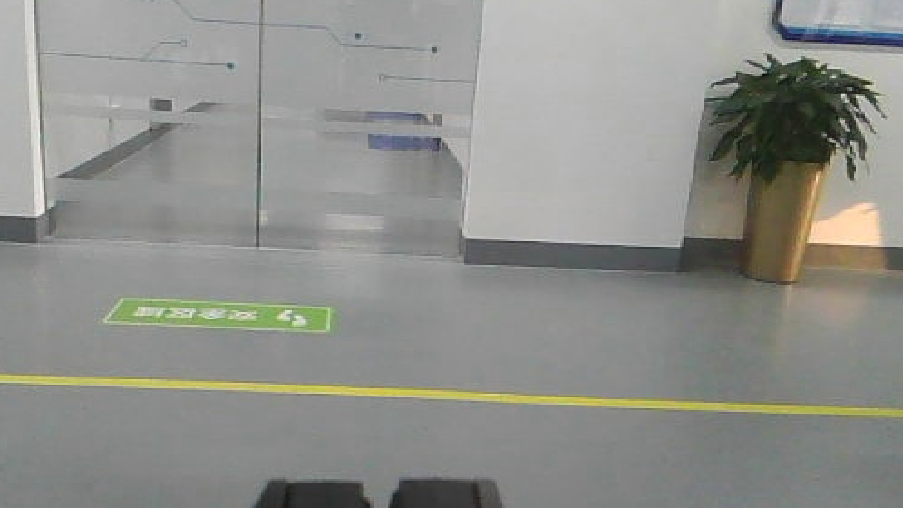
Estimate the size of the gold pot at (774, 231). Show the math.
Physical size ≈ 51.9 cm
Edge pixels: (762, 280), (792, 162)
Size in pixels = √((792 − 762)² + (280 − 162)²) = 122 px
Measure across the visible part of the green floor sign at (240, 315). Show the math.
Physical size ≈ 75.2 cm
Edge pixels: (113, 309), (332, 320)
Size in pixels = √((332 − 113)² + (320 − 309)²) = 219 px
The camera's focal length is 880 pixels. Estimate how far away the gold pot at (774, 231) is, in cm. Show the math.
Distance = focal length × physical size / size in pixels = 880 × 51.9 / 122 = 374.4 cm
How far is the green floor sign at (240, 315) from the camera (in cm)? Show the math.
Distance = focal length × physical size / size in pixels = 880 × 75.2 / 219 = 302.2 cm
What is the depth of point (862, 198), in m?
4.056
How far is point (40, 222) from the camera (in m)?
3.811
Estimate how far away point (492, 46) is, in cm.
365.2
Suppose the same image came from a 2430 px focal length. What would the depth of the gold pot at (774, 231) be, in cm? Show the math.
Distance = focal length × physical size / size in pixels = 2430 × 51.9 / 122 = 1033.7 cm
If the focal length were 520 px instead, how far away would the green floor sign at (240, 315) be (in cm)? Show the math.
Distance = focal length × physical size / size in pixels = 520 × 75.2 / 219 = 178.6 cm
